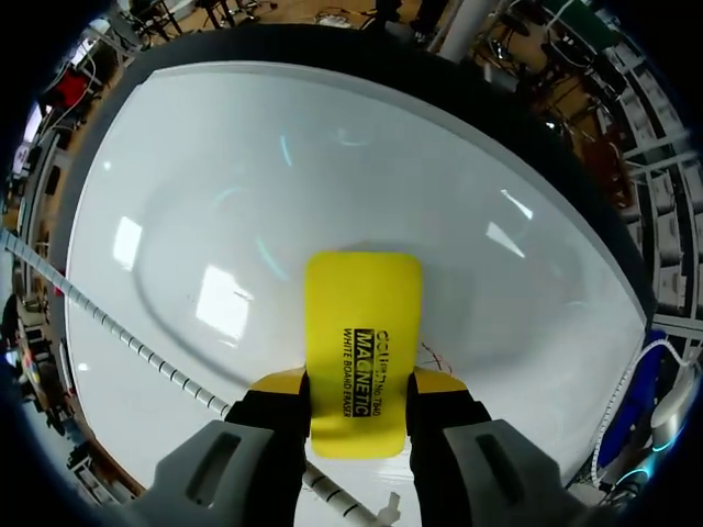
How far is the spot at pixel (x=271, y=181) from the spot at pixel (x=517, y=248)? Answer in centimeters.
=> Around 15.5 cm, point to point.
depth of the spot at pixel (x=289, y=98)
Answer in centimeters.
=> 11.7 cm or so.
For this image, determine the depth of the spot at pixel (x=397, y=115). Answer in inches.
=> Looks like 4.7 in.
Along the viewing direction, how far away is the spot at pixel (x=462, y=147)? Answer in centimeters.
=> 12.1 cm from the camera.
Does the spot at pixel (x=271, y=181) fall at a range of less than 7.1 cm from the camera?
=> No.
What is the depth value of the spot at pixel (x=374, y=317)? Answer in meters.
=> It's about 0.088 m away.
